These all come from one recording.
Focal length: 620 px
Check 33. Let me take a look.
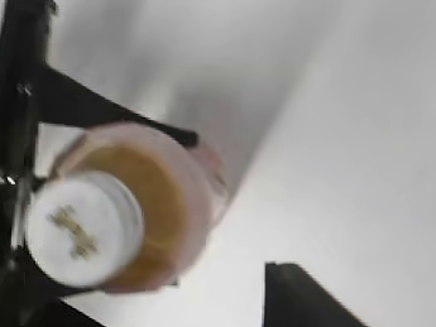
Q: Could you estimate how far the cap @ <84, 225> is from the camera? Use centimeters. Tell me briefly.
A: Looks like 16.0 centimetres.
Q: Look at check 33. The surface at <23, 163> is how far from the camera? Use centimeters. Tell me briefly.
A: It's 25.6 centimetres away.
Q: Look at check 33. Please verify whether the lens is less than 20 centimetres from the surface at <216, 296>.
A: nope
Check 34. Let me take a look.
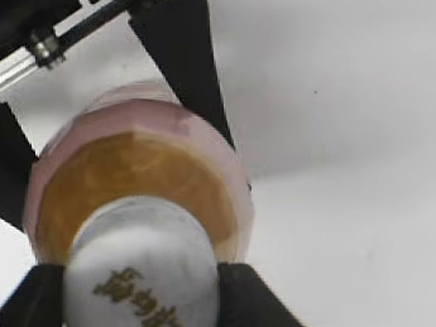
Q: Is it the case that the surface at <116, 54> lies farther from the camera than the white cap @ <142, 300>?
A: yep
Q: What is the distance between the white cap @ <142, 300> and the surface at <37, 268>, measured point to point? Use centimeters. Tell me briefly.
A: ~2.4 centimetres
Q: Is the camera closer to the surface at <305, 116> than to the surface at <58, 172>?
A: nope
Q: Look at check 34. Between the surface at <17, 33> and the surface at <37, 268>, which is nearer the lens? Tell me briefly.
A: The surface at <37, 268>, by the look of it.
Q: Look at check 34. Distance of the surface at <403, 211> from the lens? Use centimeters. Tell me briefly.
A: Somewhere near 33.6 centimetres.
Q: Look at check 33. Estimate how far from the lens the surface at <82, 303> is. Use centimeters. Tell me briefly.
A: That's 40.2 centimetres.
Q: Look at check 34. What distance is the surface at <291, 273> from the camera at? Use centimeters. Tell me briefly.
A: I'd say 33.5 centimetres.
